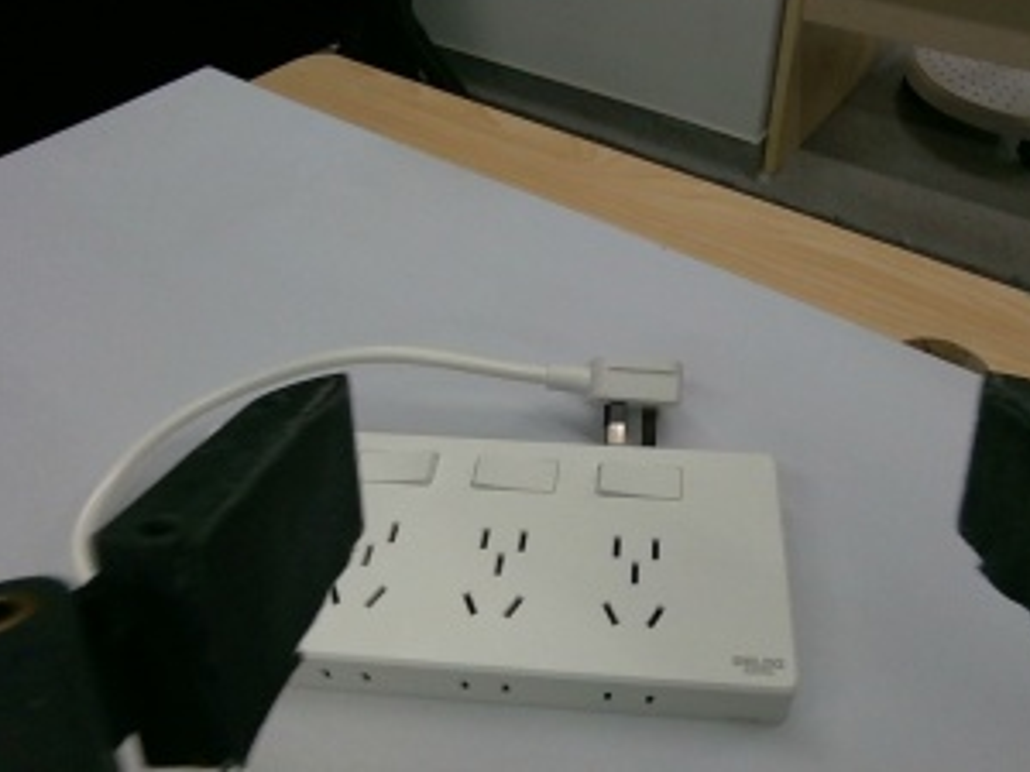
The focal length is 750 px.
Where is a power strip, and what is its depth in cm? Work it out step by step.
Location: (564, 578)
Opposite edges: (544, 704), (560, 443)
Span in pixels = √((560 - 544)² + (704 - 443)²) = 261 px
Real span ≈ 8.8 cm
Depth = focal length · real span / span in pixels = 750 · 8.8 / 261 = 25.3 cm
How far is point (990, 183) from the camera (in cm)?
153.6
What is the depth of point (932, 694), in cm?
23.4
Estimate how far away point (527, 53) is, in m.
1.686
